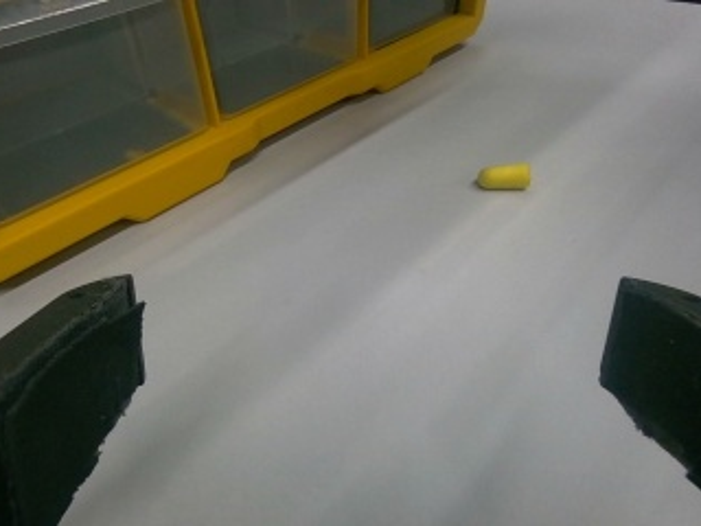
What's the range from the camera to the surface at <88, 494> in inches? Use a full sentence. The camera is separated from the surface at <88, 494> by 5.6 inches.
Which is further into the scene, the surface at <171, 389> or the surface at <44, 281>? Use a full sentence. Between the surface at <171, 389> and the surface at <44, 281>, the greater distance from the camera belongs to the surface at <44, 281>.
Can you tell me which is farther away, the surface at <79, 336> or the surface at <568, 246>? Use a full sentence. Given the surface at <79, 336> and the surface at <568, 246>, the farther one from the lens is the surface at <568, 246>.
